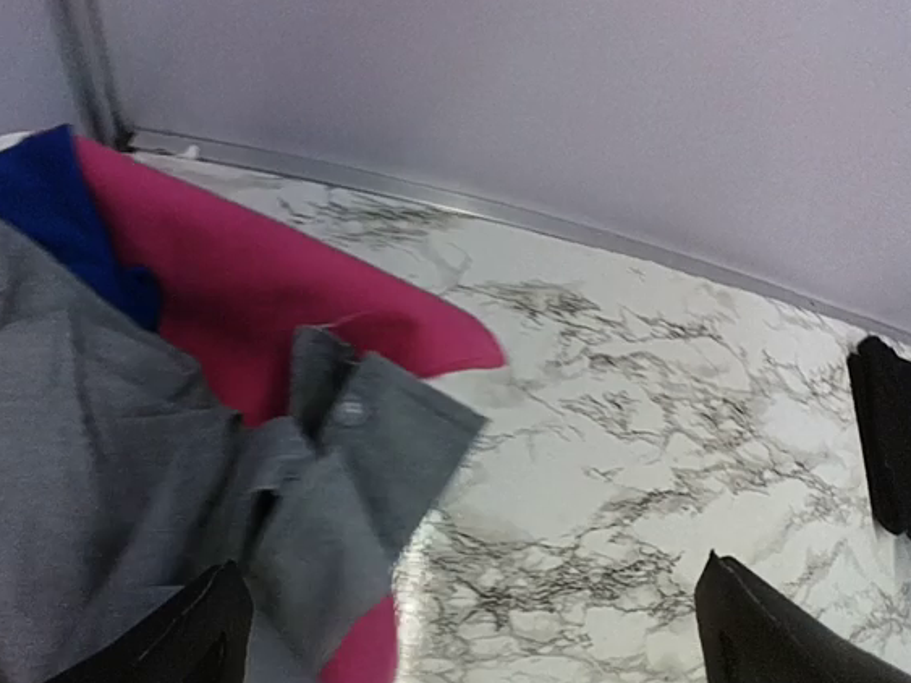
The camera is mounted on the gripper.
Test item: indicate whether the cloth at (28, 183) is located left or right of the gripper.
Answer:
left
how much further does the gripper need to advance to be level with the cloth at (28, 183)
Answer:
5.5 in
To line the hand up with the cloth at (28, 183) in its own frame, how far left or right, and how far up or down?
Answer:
8.3 in left, then 2.5 in up
